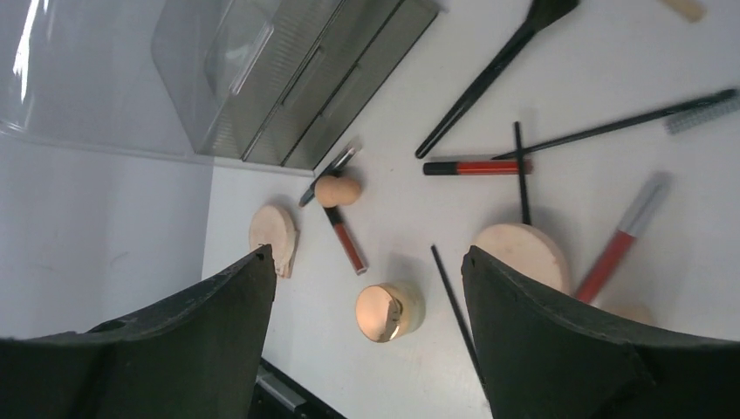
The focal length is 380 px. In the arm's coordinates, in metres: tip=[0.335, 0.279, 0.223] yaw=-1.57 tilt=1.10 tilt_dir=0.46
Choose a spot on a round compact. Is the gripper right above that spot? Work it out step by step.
Round compact: pixel (512, 242)
Spot straight below the gripper: (527, 238)
Gap right in the picture ≈ -0.012 m
Gap up in the picture ≈ -0.003 m
Picture right, in the arm's axes = (cos(yaw), sin(yaw)) = (cos(-1.57), sin(-1.57)) = (0.001, -1.000)
Picture up, in the arm's axes = (-sin(yaw), cos(yaw)) = (1.000, 0.001)
Move = gap right × picture right + gap up × picture up = -0.012 × (0.001, -1.000) + (-0.003) × (1.000, 0.001) = (-0.003, 0.012) m
Goal = tip + move = (0.335, 0.279) + (-0.003, 0.012) = (0.332, 0.291) m
Length of the move = √((-0.003)² + 0.012²) = 0.012 m
Lined up (within 0.02 m)? 0.012 < 0.02, so yes
